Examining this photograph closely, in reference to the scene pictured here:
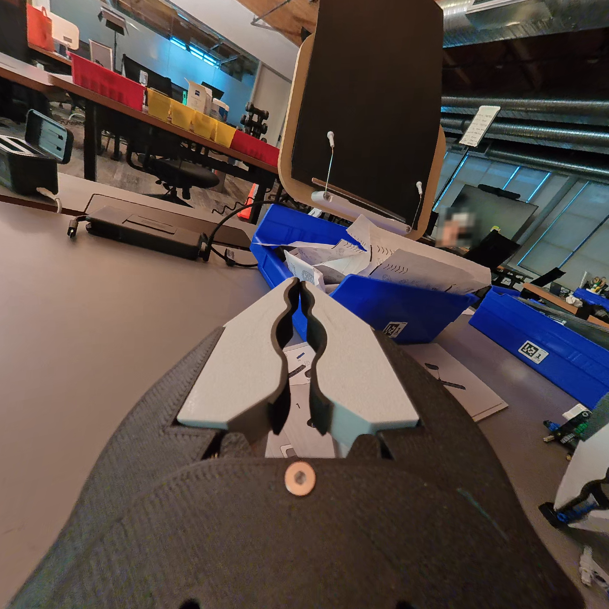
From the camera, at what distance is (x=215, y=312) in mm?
281

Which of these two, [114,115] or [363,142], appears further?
[114,115]

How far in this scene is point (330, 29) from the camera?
37.1 cm

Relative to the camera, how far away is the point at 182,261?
345 mm

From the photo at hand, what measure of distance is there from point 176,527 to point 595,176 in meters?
7.365

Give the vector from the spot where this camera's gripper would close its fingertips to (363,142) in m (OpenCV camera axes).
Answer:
(0.097, -0.251, 0.268)

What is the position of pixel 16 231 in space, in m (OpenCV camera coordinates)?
(-0.299, -0.076, 0.265)

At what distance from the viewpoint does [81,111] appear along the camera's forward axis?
12.130ft

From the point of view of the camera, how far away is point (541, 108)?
150.57 inches

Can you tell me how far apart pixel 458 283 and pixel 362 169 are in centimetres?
24.2

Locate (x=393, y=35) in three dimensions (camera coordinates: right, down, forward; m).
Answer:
(0.152, -0.458, 0.435)

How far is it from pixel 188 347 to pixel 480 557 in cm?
22.6

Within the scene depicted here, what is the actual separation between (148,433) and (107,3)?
25.507ft

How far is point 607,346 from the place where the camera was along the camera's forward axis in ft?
1.571

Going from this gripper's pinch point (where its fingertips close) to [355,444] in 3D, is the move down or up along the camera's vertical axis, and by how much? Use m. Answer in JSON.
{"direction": "down", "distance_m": 0.047}

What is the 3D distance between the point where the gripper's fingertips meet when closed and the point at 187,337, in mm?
143

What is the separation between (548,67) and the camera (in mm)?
3443

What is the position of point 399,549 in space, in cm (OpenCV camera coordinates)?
(1.5, 4.0, 4.2)

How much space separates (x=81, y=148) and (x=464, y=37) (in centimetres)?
435.7

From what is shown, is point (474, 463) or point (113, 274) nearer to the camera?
point (474, 463)

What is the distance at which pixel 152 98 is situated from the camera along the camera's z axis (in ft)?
4.086

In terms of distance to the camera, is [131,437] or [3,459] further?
[3,459]

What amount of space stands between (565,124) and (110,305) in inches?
255.98

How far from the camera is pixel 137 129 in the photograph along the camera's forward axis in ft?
4.498

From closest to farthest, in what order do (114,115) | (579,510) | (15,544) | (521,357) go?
(15,544)
(579,510)
(521,357)
(114,115)

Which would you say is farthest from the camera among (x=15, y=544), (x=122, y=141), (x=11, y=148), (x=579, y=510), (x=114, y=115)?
(x=122, y=141)

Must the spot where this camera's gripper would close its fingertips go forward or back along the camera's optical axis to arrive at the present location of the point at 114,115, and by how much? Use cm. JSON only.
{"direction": "forward", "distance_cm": 110.4}
